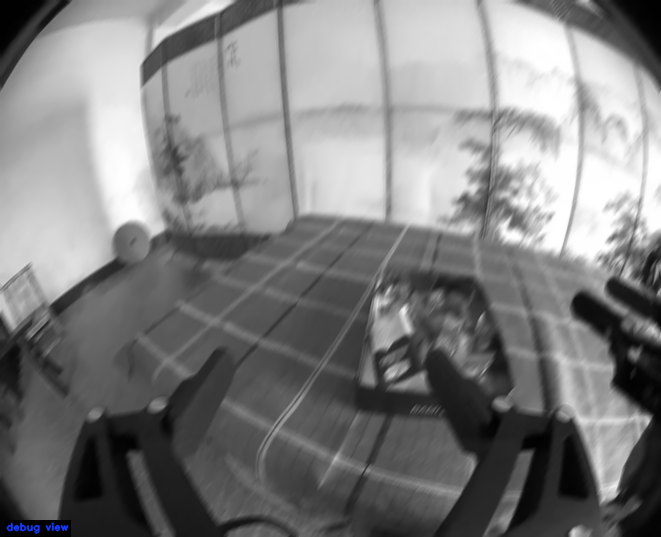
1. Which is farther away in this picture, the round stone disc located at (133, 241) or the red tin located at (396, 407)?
That would be the round stone disc.
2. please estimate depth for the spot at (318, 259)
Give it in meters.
0.555 m or so.
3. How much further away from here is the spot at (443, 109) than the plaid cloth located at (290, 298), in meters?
Approximately 0.385 m.
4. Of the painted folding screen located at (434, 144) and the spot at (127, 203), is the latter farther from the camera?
Yes
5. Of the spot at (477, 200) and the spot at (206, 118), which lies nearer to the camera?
the spot at (477, 200)
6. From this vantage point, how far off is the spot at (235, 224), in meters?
It's about 1.640 m away.
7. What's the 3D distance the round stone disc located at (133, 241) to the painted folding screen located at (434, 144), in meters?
Estimated: 2.815 m.
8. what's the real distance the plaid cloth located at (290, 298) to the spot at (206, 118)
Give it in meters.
It's about 1.510 m.
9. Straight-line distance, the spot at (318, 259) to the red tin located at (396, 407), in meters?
My estimate is 0.381 m.
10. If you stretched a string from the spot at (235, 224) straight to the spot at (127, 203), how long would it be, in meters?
I'd say 1.665 m.
